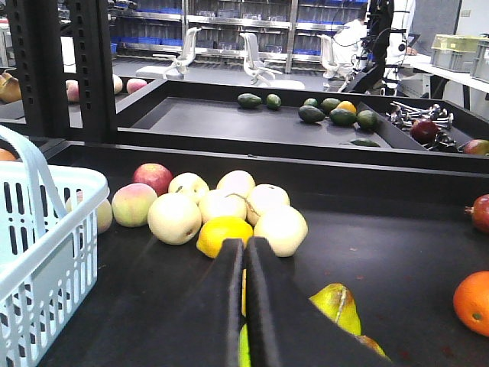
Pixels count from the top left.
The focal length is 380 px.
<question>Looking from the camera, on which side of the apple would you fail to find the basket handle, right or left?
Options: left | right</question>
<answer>right</answer>
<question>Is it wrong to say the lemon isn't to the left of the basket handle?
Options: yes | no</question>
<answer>no</answer>
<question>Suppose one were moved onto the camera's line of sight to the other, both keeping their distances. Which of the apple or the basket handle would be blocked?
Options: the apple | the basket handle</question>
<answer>the apple</answer>
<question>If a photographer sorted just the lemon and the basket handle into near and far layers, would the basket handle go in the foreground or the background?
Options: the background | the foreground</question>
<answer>the foreground</answer>
